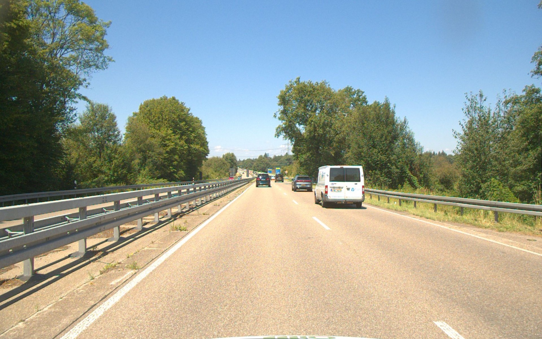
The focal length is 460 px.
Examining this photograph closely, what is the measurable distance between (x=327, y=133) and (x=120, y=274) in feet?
215

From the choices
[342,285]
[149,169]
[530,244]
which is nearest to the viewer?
[342,285]

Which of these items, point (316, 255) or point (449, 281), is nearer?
point (449, 281)

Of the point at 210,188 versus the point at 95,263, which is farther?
the point at 210,188

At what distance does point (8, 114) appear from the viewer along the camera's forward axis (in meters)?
25.6

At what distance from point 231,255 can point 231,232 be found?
138 inches

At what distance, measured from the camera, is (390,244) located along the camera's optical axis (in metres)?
10.5

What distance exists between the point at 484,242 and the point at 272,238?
201 inches

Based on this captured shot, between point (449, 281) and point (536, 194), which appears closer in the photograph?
point (449, 281)

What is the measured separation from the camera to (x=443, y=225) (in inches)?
592

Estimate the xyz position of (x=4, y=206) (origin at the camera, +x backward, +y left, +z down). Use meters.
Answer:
(-23.73, 14.13, 1.95)

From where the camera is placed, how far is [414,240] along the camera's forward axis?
11.2m

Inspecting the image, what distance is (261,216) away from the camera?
17745 millimetres

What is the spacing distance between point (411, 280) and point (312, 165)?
68416 mm

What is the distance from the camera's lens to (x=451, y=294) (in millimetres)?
5979

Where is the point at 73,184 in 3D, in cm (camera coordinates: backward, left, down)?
(-3839, 1704, 143)

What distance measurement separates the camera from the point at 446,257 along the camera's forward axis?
8.65m

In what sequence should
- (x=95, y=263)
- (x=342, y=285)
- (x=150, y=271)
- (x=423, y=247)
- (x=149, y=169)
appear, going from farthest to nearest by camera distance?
(x=149, y=169)
(x=423, y=247)
(x=95, y=263)
(x=150, y=271)
(x=342, y=285)

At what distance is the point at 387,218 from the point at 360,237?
613 centimetres

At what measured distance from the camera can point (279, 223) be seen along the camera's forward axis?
1503 centimetres

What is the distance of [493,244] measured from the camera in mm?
10510

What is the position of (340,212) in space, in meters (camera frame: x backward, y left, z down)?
(-20.32, -2.90, 1.93)

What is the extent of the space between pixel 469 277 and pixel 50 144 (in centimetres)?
3134
